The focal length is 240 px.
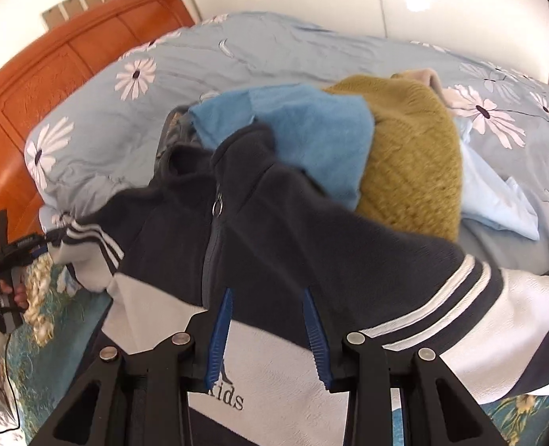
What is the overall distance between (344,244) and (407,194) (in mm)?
67

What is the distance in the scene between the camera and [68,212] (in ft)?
1.44

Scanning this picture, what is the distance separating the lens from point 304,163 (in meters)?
0.18

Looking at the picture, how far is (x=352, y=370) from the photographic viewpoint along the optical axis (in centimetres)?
6.6

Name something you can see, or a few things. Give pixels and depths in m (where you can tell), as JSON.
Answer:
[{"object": "mustard knit", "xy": [413, 156], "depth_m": 0.166}, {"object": "headboard", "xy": [20, 108]}]

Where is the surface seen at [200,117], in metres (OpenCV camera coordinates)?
(-0.097, -0.140, 0.294)

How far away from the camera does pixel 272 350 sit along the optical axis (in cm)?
19.7

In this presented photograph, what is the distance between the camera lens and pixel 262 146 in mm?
187

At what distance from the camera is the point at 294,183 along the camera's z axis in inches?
6.39

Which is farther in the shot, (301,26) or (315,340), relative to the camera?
(301,26)

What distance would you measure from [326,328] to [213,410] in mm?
206

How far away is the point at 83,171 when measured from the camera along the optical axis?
0.41 m

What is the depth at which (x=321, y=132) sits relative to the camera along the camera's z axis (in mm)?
182

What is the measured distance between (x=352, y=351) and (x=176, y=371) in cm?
5.6

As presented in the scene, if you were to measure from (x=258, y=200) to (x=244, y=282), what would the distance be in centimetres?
7.8

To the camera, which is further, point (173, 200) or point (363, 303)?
point (173, 200)

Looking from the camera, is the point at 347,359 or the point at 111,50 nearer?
the point at 347,359

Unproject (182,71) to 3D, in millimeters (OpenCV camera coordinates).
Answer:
(-255, -432, 563)
